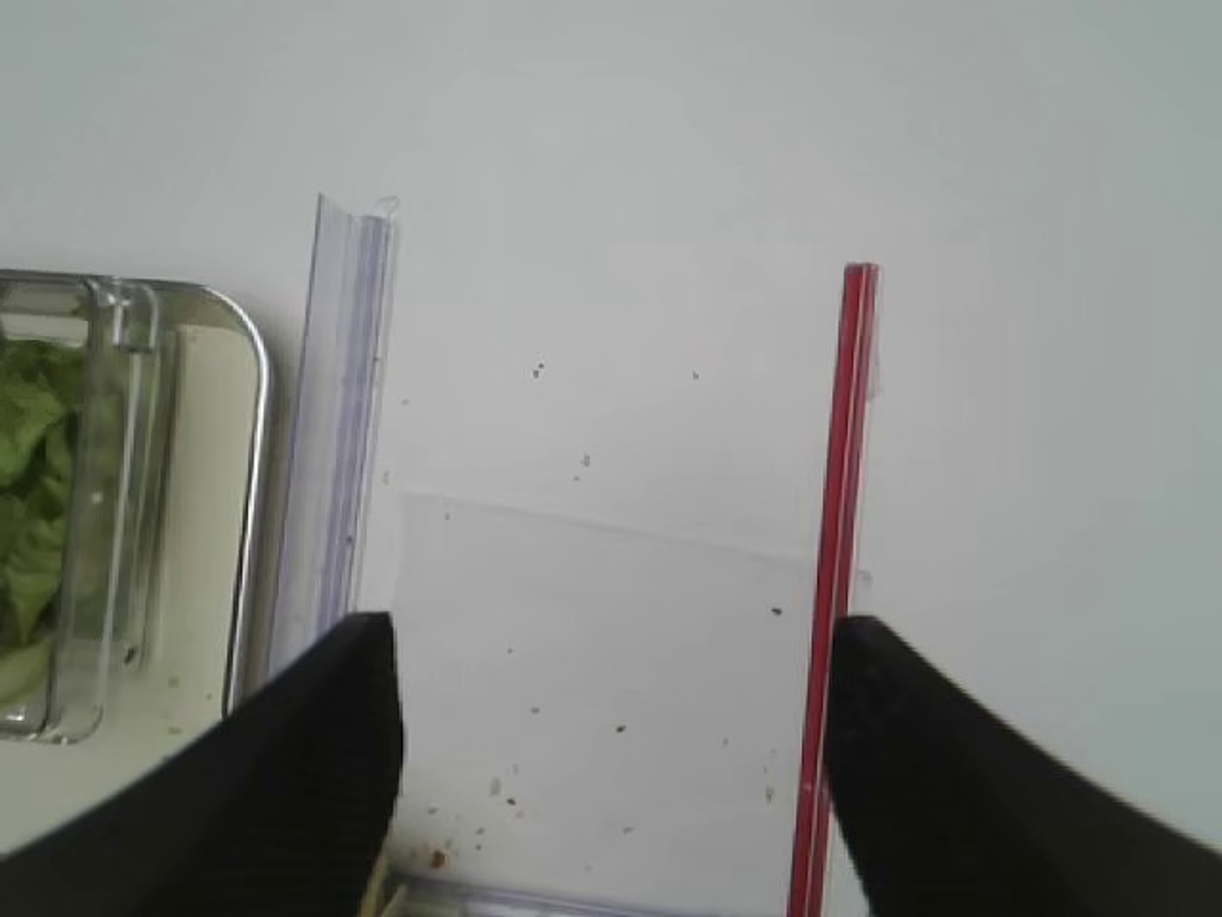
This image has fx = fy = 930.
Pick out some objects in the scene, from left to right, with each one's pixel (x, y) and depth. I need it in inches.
1. green leafy vegetable: [41, 383], 12.1 in
2. clear plastic container: [86, 365], 10.9 in
3. metal tray: [205, 318], 12.6 in
4. clear plastic strip: [352, 272], 12.7 in
5. clear plastic strip: [856, 346], 12.0 in

